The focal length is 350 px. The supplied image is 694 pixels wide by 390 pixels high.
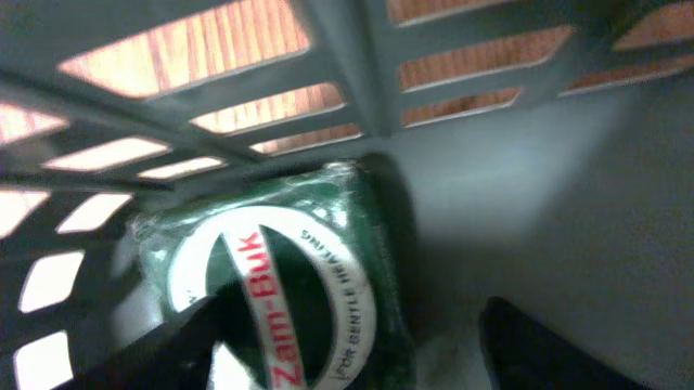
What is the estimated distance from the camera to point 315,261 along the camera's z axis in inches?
3.71

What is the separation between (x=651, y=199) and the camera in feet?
0.36

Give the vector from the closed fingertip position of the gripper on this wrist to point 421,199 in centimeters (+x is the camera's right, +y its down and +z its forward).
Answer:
(2.5, -3.2, 2.3)

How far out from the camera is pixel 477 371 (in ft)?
0.39

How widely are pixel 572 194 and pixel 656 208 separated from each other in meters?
0.03

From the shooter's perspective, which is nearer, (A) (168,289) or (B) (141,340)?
(B) (141,340)

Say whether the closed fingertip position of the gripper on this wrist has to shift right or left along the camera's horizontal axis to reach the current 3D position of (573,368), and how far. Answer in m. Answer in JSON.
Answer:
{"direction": "right", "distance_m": 0.041}

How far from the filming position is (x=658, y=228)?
4.31 inches

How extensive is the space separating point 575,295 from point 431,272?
47 millimetres

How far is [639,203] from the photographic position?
4.33 inches

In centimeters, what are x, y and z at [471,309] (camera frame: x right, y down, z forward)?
(4.1, 3.8, 11.8)

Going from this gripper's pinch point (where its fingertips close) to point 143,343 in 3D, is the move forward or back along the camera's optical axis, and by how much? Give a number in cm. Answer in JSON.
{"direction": "back", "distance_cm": 2.5}

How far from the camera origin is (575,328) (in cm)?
11.4

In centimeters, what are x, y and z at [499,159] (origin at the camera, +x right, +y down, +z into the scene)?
(4.9, -1.2, 11.5)

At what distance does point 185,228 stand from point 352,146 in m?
0.06

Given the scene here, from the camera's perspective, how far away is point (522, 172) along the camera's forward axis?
114 millimetres

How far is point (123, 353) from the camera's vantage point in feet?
0.22

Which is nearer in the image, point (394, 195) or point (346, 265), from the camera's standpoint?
point (346, 265)

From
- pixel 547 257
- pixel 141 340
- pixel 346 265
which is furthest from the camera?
pixel 547 257

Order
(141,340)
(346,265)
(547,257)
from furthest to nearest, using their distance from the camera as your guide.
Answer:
(547,257) > (346,265) > (141,340)

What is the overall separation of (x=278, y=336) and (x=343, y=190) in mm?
44

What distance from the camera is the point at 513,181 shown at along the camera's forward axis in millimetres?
115

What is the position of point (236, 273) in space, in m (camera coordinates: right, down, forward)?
(-0.031, 0.022, 0.097)

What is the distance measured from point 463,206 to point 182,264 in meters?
0.09

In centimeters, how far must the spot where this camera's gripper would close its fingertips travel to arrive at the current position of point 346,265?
1.5

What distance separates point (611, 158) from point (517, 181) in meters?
0.03
